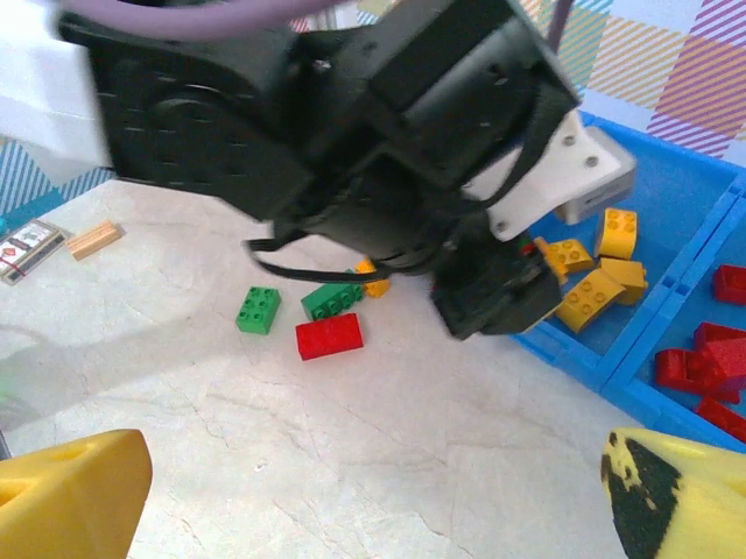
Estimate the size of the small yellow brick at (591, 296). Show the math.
Actual size ≈ 6.1 cm
Endpoints: (565, 323), (611, 277)
Size in the image = √((611 - 565)² + (323 - 277)²) = 65 px
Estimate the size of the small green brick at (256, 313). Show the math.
Actual size ≈ 5.0 cm
Endpoints: (250, 332), (266, 288)
Size in the image = √((266 - 250)² + (332 - 288)²) = 47 px
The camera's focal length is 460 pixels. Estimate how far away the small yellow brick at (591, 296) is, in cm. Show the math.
Depth = focal length · actual size / size in the image = 460 · 6.1 / 65 = 43.2 cm
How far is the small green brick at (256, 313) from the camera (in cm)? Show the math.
Depth = focal length · actual size / size in the image = 460 · 5.0 / 47 = 48.9 cm
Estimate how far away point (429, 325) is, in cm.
47.4
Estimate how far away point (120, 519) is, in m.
0.08
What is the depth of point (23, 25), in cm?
13.8
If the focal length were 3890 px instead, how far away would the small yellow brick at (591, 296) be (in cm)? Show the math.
Depth = focal length · actual size / size in the image = 3890 · 6.1 / 65 = 365.1 cm
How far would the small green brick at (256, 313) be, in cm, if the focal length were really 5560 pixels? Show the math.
Depth = focal length · actual size / size in the image = 5560 · 5.0 / 47 = 591.5 cm
